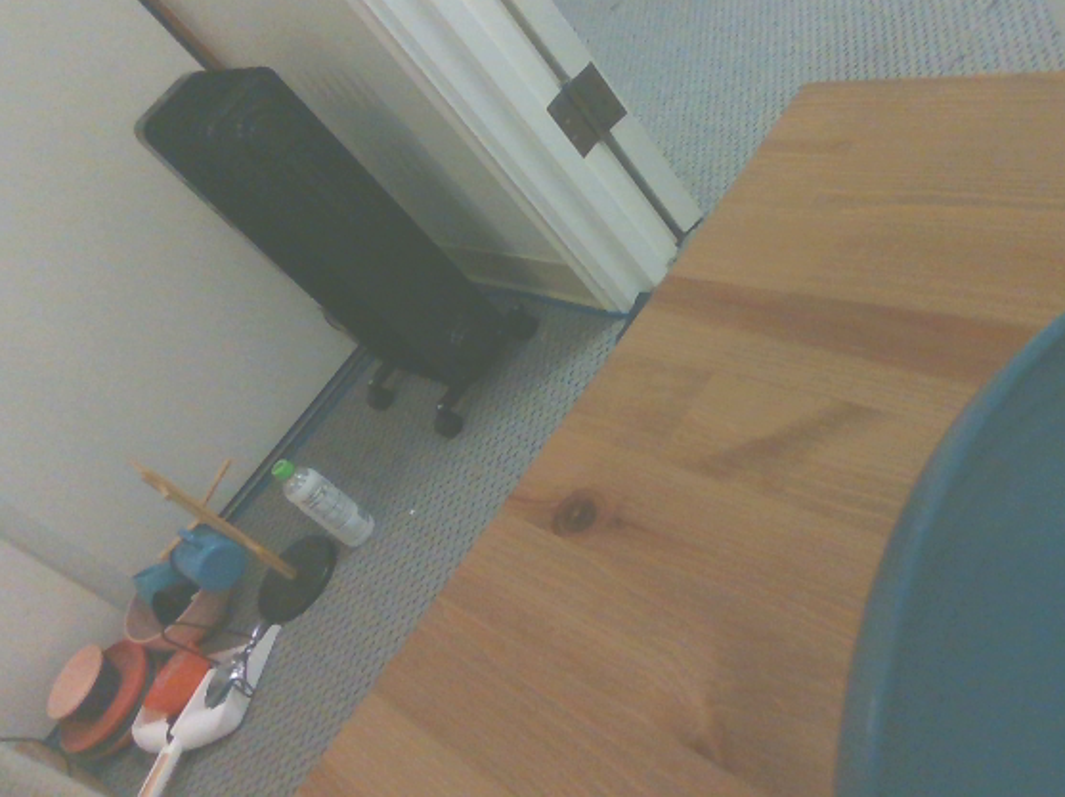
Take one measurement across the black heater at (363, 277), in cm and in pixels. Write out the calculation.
Real span ≈ 67.0 cm
Endpoints: (168, 92), (474, 382)
Span in the image = √((474 - 168)² + (382 - 92)²) = 422 px
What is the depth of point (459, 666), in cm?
47.3
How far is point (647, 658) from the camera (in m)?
0.422
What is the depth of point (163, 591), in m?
2.016
